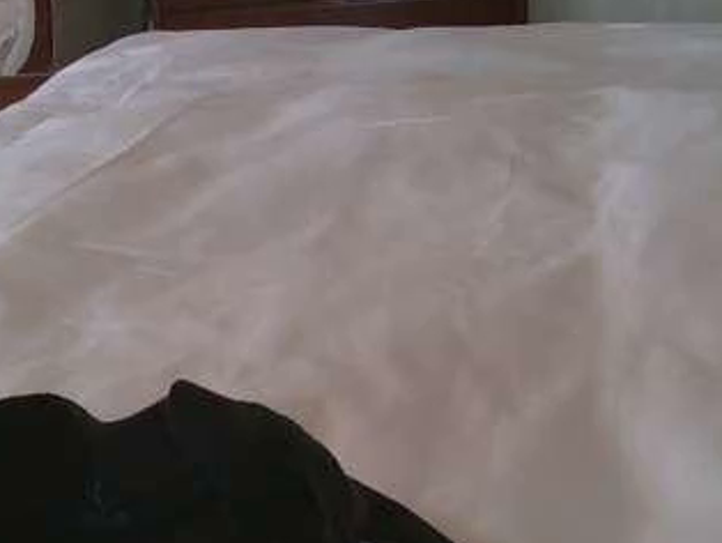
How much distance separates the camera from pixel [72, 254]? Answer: The range from the camera to pixel [72, 254] is 56.9 centimetres.
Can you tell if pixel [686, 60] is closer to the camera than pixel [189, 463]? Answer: Nope
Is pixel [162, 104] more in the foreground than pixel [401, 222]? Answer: Nope
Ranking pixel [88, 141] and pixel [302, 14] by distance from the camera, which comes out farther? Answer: Of pixel [88, 141] and pixel [302, 14], the more distant from the viewpoint is pixel [302, 14].
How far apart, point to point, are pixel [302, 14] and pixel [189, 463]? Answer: The real-world distance between pixel [302, 14] and pixel [189, 463] is approximately 263.4 centimetres.
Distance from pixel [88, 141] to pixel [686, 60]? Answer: The actual distance between pixel [686, 60] and pixel [88, 141] is close to 59.5 centimetres.
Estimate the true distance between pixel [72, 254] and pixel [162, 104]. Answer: Between pixel [72, 254] and pixel [162, 104], the distance is 36.6 centimetres.
